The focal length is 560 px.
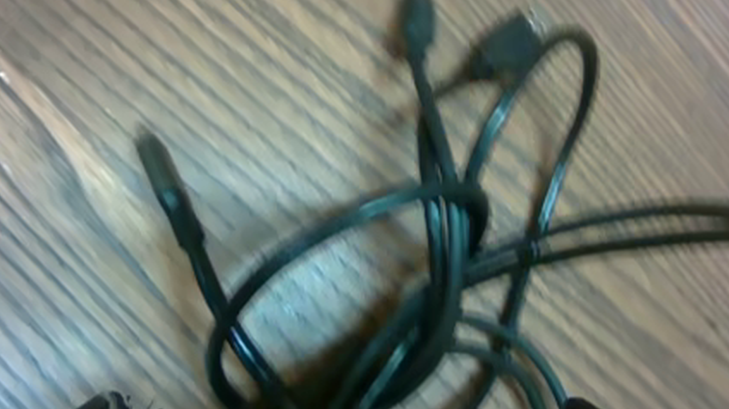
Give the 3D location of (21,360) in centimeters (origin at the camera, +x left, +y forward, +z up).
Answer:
(9.2, 14.5, -4.2)

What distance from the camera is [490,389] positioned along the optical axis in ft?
0.604

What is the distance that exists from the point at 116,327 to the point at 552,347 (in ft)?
0.469

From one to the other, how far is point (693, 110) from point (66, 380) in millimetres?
250

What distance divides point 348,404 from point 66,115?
11.9 centimetres

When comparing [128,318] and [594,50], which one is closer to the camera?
[128,318]

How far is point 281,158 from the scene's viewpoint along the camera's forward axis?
0.176 m

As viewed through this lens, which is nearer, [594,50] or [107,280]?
[107,280]

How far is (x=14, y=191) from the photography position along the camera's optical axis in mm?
152

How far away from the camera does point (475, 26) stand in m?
0.207

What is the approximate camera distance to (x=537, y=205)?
0.203m

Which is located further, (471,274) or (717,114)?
(717,114)

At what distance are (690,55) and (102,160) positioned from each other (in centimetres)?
23.3

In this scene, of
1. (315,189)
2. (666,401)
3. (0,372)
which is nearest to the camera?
(0,372)

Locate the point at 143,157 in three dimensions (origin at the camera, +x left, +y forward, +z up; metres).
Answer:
(0.065, 0.163, 0.014)

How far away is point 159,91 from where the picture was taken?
0.168m

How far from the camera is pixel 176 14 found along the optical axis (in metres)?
0.174

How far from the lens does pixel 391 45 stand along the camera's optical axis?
0.640ft

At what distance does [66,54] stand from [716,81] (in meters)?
0.250

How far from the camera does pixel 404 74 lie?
19.5 centimetres

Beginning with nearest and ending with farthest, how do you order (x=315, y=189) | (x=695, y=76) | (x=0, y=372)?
1. (x=0, y=372)
2. (x=315, y=189)
3. (x=695, y=76)

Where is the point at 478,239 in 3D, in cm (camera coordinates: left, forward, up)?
(-3.8, 18.6, -1.2)

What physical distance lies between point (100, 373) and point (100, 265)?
30mm
